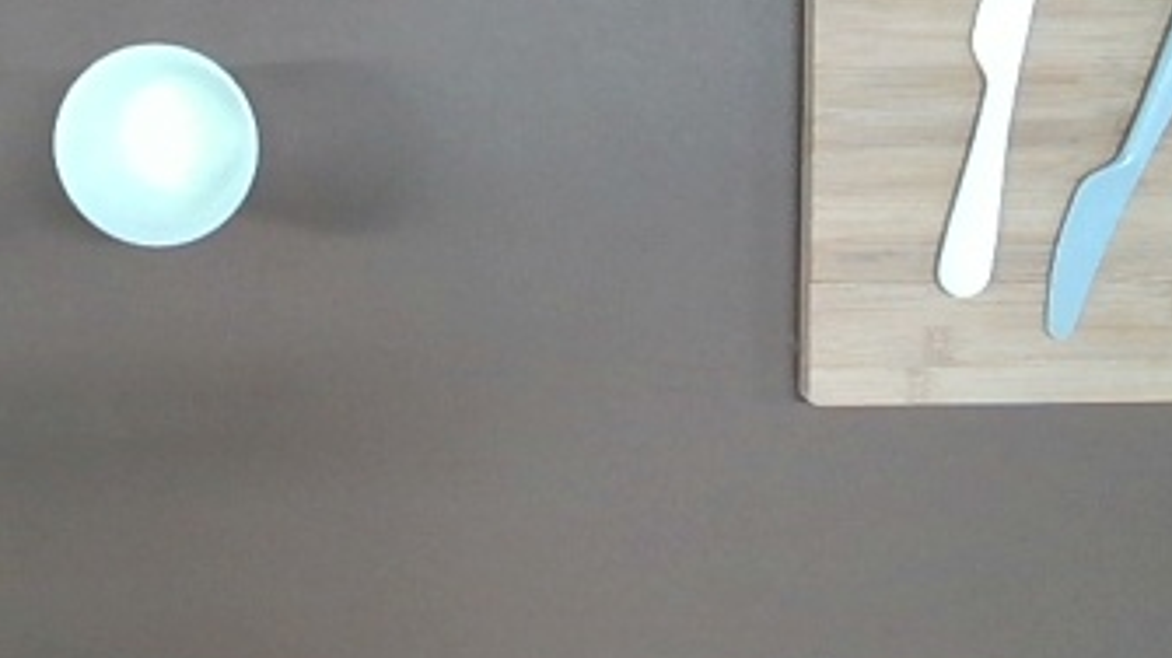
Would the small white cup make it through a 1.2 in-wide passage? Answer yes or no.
No.
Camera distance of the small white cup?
The small white cup sits about 20.0 in away.
